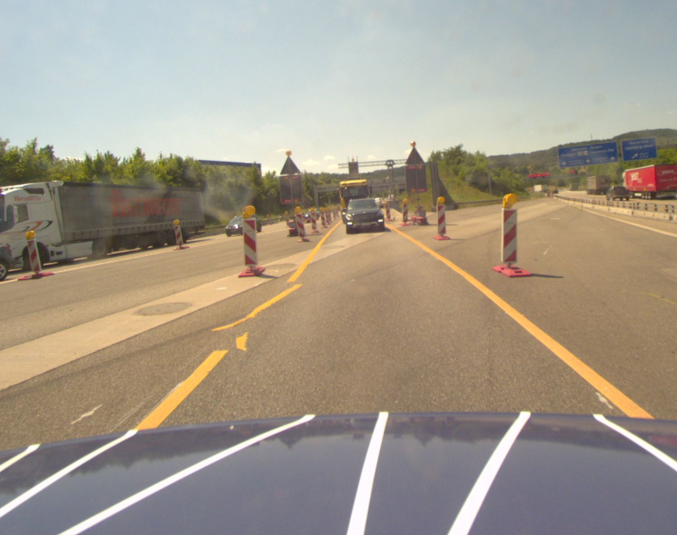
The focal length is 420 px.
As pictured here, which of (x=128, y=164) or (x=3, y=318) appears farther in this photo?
(x=128, y=164)

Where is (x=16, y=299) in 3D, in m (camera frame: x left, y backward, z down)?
(7.65, -11.31, 0.65)

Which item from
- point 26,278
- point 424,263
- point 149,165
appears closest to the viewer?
point 424,263

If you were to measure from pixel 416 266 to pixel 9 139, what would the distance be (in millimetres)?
50582

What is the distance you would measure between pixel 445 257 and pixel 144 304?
7.43 metres

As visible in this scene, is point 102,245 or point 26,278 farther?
point 102,245

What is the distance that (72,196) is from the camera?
2197cm

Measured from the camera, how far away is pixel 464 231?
1992 centimetres

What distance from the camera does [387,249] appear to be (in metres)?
14.3

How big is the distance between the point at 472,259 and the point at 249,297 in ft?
19.7

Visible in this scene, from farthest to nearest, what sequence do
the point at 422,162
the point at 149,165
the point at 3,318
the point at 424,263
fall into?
the point at 149,165, the point at 422,162, the point at 424,263, the point at 3,318

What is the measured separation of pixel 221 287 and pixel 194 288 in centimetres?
70

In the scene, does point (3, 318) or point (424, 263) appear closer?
point (3, 318)

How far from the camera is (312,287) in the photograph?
854cm

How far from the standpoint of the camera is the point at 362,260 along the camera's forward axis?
38.2 ft

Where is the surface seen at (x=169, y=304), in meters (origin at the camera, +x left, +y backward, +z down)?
(2.94, -8.06, 0.59)

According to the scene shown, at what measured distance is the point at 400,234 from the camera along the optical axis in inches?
794

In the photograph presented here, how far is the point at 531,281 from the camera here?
7982 millimetres

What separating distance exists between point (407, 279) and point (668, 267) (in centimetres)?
581

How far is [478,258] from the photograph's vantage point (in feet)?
37.0

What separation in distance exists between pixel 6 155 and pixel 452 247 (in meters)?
51.8

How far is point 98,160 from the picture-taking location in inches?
2086

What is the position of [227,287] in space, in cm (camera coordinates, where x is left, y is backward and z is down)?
(224, -927, 36)
